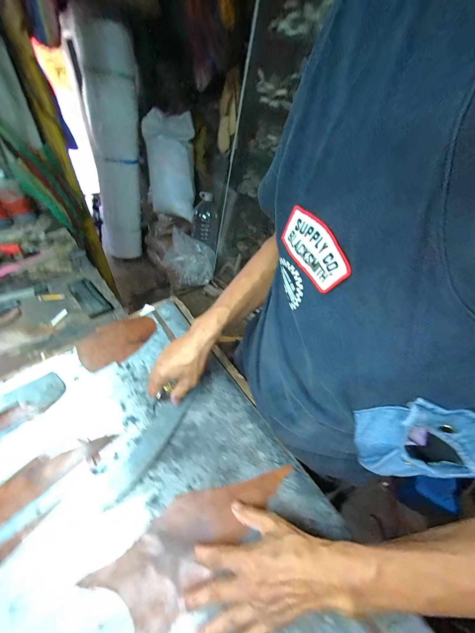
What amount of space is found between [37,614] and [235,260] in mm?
1804

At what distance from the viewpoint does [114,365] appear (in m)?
0.47

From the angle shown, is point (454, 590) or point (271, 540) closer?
point (454, 590)

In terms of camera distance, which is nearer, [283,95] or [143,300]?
[283,95]

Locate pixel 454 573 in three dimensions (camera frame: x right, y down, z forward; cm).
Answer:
(19.9, 23.6, 22.3)

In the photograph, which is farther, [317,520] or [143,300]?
[143,300]

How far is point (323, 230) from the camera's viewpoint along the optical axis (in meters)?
0.21

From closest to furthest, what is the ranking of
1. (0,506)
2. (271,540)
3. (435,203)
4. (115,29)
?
(435,203), (271,540), (0,506), (115,29)

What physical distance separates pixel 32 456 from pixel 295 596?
15.68 inches

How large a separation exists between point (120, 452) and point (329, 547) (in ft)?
1.01

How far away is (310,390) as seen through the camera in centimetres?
29.6

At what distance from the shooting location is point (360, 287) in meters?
0.20

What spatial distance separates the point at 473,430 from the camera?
7.38 inches

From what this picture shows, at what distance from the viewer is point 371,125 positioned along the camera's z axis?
171 mm

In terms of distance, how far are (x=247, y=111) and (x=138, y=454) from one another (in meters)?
1.61

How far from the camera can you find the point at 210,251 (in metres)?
1.74

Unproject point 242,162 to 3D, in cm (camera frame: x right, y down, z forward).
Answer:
(3.1, -94.9, 149.6)

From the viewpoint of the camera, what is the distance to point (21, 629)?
0.26 metres

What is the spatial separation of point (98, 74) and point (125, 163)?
595 mm

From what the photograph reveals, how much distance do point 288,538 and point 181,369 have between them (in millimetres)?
243

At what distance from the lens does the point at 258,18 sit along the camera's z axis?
1017 millimetres

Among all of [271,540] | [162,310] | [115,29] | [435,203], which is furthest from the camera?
[115,29]

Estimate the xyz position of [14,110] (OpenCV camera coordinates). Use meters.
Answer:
(-0.770, -0.711, 0.839)
